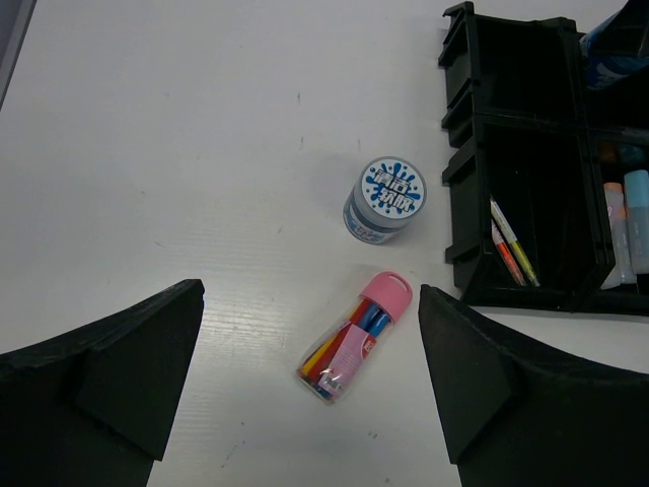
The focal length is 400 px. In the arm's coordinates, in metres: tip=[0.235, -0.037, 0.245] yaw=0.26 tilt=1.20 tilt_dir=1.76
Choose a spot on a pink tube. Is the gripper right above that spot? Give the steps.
Pink tube: at (355, 339)
Where the gripper would land: (278, 341)
Offset right in the picture ~ 0.063 m
Offset up in the picture ~ 0.000 m
Picture right, in the arm's axes = (cos(yaw), sin(yaw)) = (cos(0.26), sin(0.26)) = (0.966, 0.257)
Picture up, in the arm's axes = (-sin(yaw), cos(yaw)) = (-0.257, 0.966)
Move = offset right * picture right + offset up * picture up = 0.063 * (0.966, 0.257) + 0.000 * (-0.257, 0.966) = (0.061, 0.016) m
Goal = tip + move = (0.235, -0.037) + (0.061, 0.016) = (0.296, -0.021) m
Distance to move = sqrt(0.061**2 + 0.016**2) = 0.063 m
Lined up (within 0.02 m)? 0.063 >= 0.02, so no
